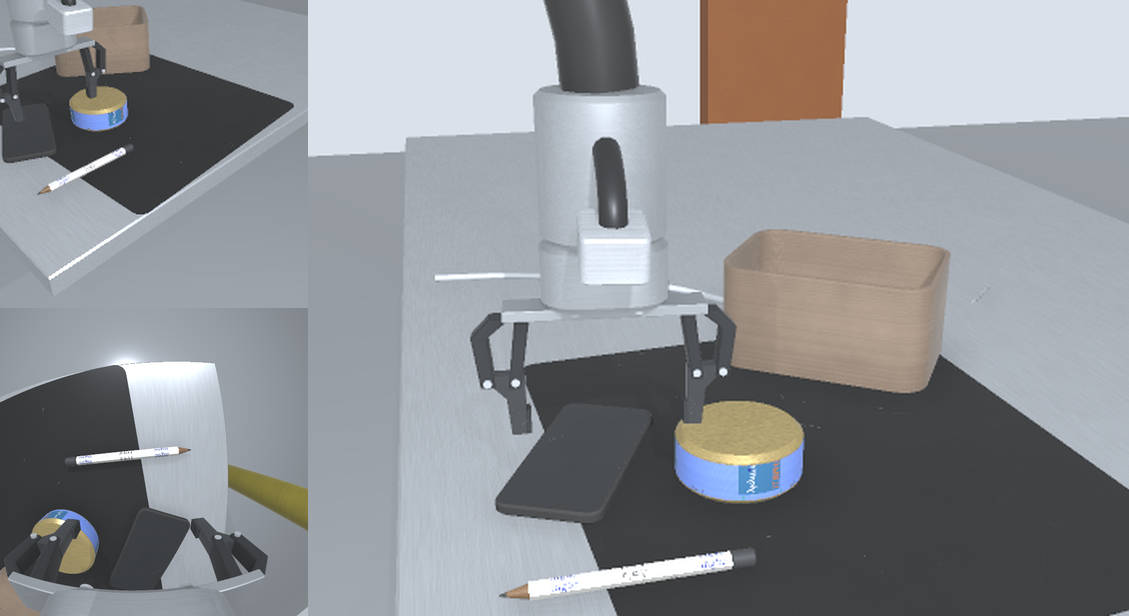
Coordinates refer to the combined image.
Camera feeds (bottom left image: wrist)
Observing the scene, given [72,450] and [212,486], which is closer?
[72,450]

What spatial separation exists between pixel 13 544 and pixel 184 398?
13.15 inches

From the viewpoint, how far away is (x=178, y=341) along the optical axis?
2.662ft

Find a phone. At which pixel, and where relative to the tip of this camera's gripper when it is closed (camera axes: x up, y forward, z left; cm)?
[148, 549], offset (-6.4, 7.8, -0.8)

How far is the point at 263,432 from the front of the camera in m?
0.95

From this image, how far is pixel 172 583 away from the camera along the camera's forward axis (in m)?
0.22

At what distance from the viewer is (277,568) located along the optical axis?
1202 mm

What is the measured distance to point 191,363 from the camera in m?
0.18

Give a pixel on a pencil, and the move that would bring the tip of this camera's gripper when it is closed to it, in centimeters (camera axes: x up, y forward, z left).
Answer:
(124, 456), offset (5.5, 5.8, 1.7)

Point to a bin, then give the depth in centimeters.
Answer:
(7, 594), 13.6 centimeters

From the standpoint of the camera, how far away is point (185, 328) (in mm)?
803

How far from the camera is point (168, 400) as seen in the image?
185mm

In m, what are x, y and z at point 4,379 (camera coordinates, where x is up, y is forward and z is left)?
(0.549, 0.691, 0.963)

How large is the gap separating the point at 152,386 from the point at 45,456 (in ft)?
0.50

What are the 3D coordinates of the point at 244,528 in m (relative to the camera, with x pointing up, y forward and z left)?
(-0.474, 1.029, -0.657)

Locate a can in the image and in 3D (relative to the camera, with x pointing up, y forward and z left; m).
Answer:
[78, 548], at (-0.097, 0.158, 0.083)

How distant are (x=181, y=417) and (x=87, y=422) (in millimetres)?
107

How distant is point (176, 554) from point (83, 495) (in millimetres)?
152

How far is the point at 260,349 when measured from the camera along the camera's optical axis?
2.881 feet
